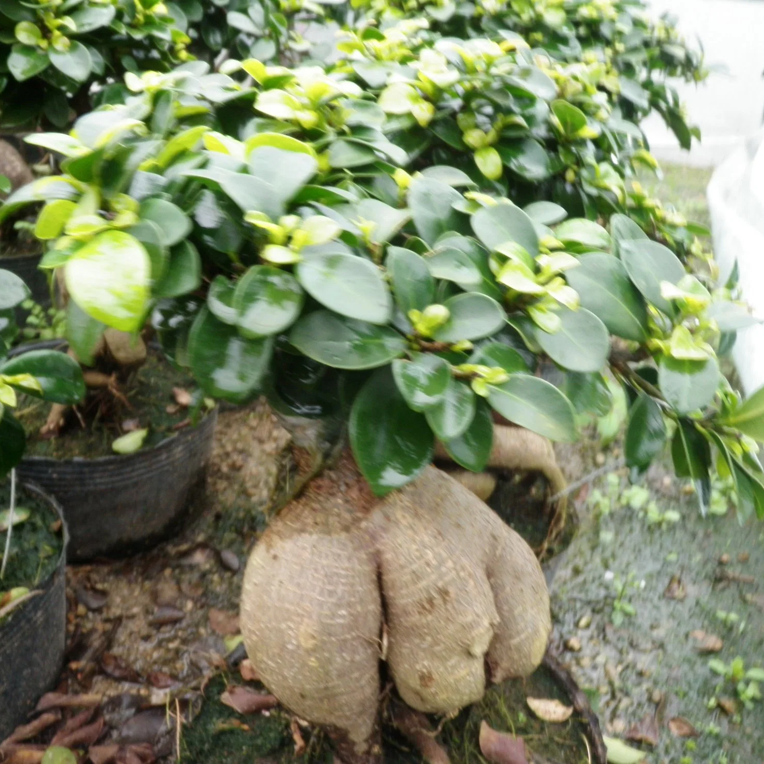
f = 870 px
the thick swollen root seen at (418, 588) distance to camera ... 0.469 m
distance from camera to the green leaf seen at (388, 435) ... 0.384 m
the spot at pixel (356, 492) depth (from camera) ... 0.480 m
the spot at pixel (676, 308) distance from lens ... 0.396 m
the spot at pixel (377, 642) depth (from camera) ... 0.479 m
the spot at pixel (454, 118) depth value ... 0.488 m
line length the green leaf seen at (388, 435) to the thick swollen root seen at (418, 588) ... 0.124 m
